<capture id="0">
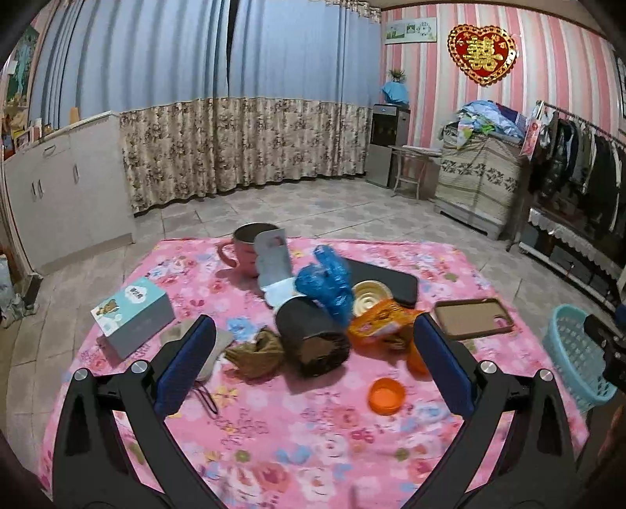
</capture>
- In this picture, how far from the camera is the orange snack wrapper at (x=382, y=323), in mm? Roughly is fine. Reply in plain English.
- About 272 mm.
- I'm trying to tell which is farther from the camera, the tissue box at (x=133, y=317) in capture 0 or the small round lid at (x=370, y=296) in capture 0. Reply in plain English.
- The small round lid is farther.
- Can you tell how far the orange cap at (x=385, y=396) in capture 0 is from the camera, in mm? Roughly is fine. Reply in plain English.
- Close to 215 mm.
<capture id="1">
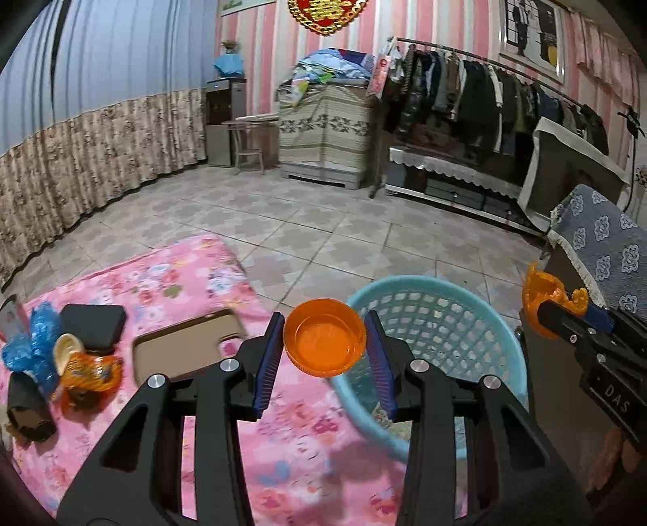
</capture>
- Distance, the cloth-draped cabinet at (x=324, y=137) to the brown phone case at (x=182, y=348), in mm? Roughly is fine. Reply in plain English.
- Around 1944 mm, point to point.
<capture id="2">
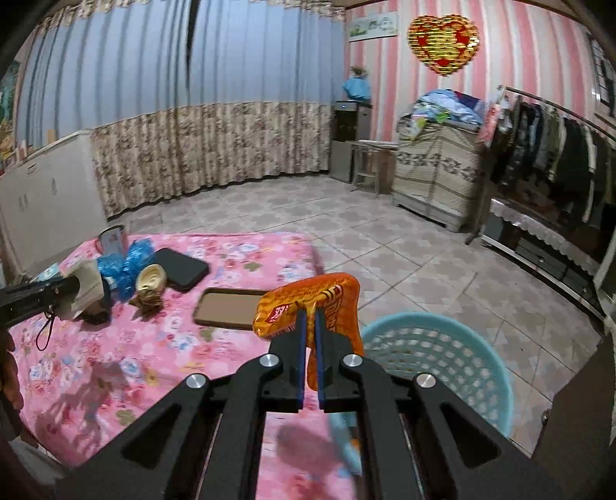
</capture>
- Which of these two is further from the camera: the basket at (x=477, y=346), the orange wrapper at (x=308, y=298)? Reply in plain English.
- The basket.
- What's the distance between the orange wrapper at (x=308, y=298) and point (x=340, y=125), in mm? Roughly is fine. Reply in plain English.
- ~2982 mm
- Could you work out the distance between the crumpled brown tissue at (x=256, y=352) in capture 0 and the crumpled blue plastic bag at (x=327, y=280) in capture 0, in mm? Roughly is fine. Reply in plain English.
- They're about 125 mm apart.
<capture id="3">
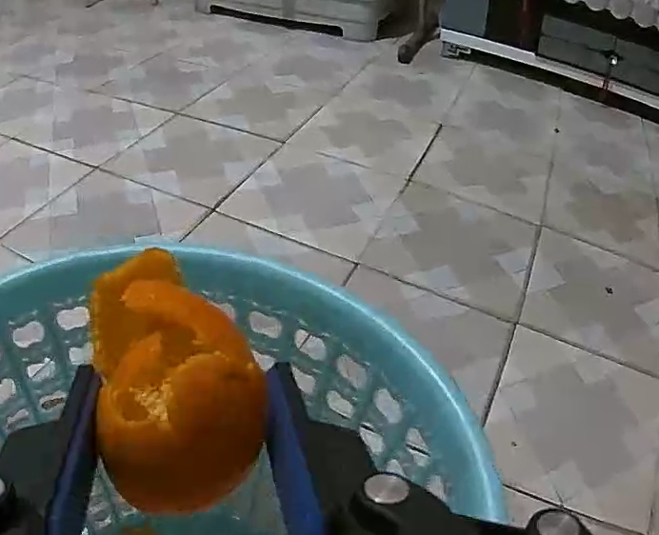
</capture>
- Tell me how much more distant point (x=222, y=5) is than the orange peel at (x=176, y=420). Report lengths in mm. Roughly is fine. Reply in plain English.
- I'd say 1909 mm.
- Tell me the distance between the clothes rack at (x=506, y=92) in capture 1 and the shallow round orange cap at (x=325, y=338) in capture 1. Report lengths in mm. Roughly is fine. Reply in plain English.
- About 2020 mm apart.
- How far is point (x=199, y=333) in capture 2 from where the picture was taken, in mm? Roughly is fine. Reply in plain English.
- Looks like 298 mm.
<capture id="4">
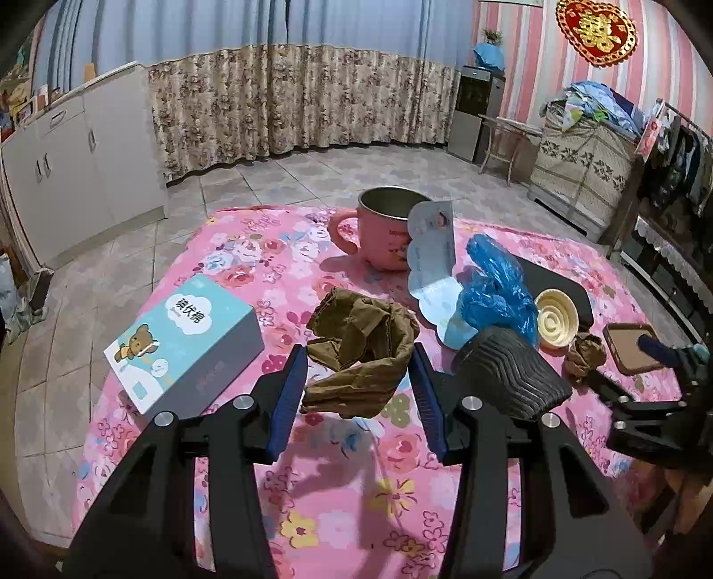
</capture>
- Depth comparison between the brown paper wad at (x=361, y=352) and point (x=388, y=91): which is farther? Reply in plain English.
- That's point (x=388, y=91).
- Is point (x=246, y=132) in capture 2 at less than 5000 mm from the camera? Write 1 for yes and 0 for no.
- 1
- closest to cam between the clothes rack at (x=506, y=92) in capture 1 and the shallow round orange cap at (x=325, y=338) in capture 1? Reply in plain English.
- The shallow round orange cap, by the look of it.
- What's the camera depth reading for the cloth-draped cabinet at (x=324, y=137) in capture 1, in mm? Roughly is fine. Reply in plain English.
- 1857 mm, roughly.
